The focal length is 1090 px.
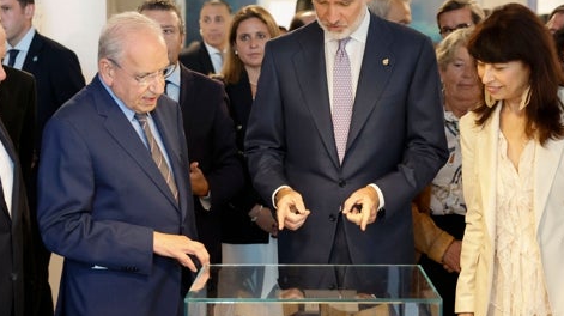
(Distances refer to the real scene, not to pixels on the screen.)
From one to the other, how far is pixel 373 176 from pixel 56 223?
108cm

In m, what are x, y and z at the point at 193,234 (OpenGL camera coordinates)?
(-0.29, -0.25, -3.61)

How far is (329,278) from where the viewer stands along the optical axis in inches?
101

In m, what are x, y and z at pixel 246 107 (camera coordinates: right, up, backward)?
(-0.19, 0.27, -5.71)

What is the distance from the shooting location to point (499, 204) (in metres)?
3.50

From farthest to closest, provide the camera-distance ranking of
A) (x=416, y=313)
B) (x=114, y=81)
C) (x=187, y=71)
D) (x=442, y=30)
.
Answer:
(x=442, y=30), (x=187, y=71), (x=114, y=81), (x=416, y=313)

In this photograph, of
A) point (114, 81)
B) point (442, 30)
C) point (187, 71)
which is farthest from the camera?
point (442, 30)

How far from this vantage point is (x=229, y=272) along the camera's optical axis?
260 cm

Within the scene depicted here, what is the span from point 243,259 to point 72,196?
2.45 meters

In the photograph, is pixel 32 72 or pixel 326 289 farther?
pixel 32 72

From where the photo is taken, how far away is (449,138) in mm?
4550

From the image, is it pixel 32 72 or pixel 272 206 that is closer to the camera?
pixel 272 206

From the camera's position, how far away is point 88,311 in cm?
336

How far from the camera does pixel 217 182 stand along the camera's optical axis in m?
4.67

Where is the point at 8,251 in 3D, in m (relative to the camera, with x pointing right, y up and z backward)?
(-0.85, -0.29, -3.44)

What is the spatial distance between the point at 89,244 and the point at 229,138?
5.66 feet

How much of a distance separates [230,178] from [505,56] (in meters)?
1.61

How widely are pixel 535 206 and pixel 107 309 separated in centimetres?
137

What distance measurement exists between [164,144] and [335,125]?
61cm

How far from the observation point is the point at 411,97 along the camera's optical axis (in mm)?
3739

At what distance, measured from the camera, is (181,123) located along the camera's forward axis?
375 centimetres

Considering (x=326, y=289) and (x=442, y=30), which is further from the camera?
(x=442, y=30)

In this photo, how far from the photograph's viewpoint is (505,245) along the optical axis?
3500 mm
